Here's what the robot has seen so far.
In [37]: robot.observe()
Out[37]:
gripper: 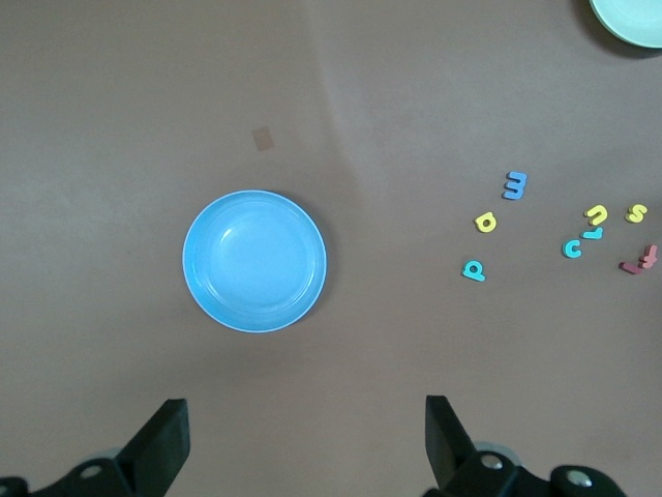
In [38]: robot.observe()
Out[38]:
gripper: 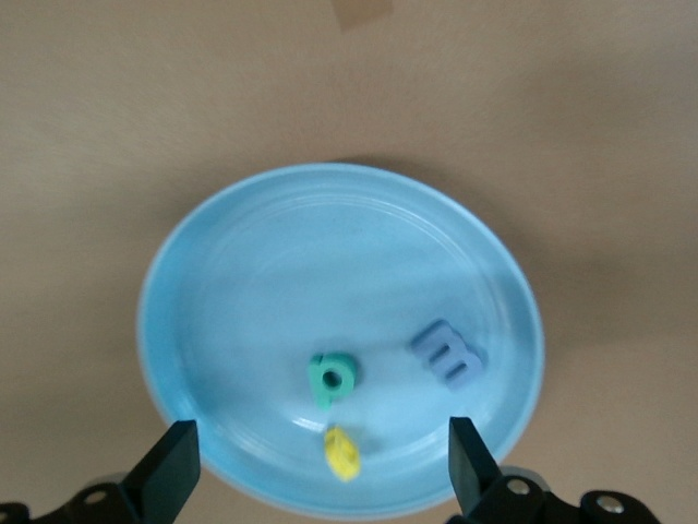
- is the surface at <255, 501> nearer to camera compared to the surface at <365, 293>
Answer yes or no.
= no
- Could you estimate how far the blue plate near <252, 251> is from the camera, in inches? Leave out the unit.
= 8.3
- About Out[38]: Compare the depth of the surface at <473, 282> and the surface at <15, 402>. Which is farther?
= surface at <15, 402>
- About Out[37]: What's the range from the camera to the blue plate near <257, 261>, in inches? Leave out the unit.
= 22.4
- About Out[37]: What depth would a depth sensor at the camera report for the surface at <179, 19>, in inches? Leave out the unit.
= 20.8
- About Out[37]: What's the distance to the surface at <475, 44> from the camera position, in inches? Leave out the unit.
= 20.8
